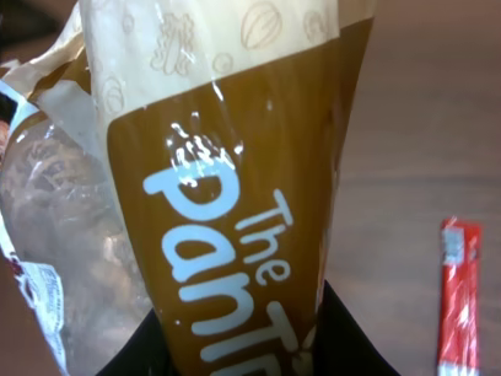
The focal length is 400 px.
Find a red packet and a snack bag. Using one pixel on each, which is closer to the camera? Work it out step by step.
Red packet: pixel (461, 234), depth ≈ 36.9 cm
Snack bag: pixel (229, 14), depth ≈ 5.7 cm
Compare the depths: 5.7 < 36.9
Closer: snack bag
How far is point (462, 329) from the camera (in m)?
0.34
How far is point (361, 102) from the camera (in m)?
0.45
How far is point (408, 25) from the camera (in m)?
0.48
